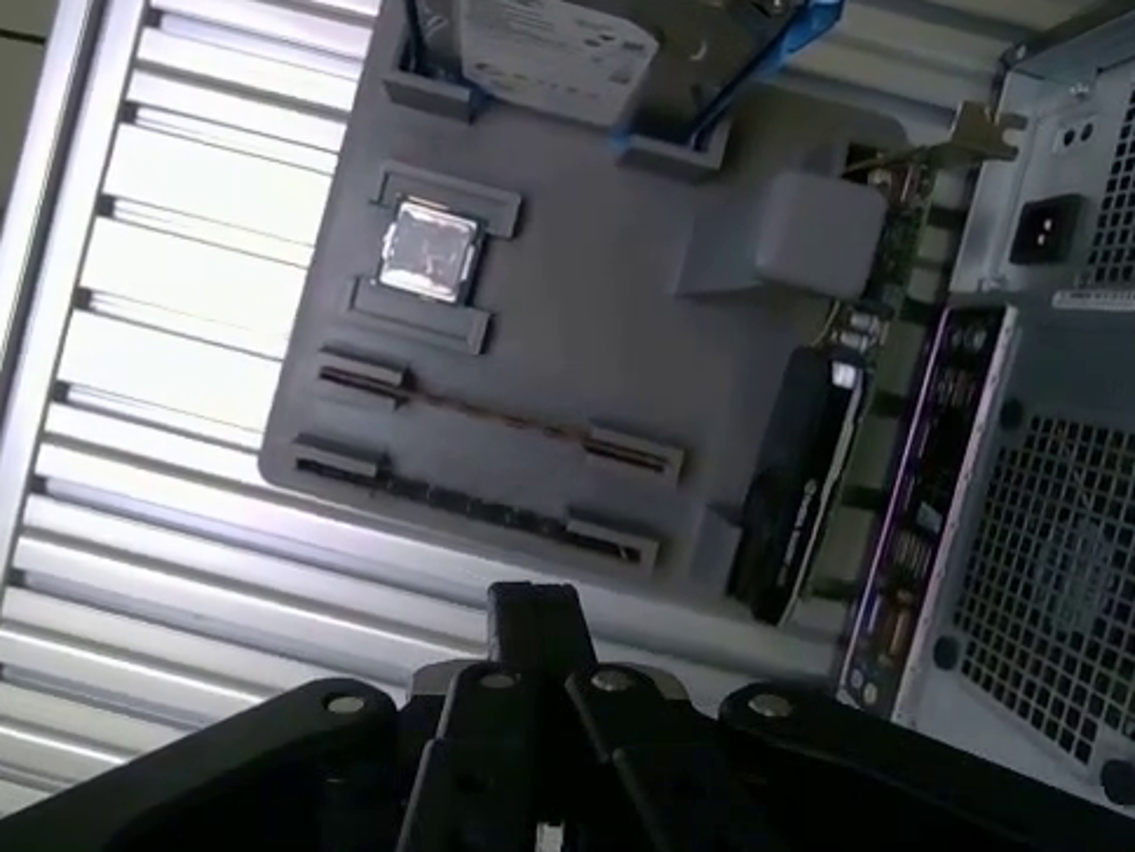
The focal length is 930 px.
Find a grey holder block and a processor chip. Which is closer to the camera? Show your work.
Grey holder block: pixel (803, 233), depth ~ 23.1 cm
Processor chip: pixel (427, 259), depth ~ 35.7 cm
Compare the depths: 23.1 < 35.7
Answer: grey holder block
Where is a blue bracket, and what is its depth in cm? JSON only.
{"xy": [819, 17], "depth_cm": 22.2}
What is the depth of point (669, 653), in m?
0.375
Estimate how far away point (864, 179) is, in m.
0.323
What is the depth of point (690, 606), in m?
0.374
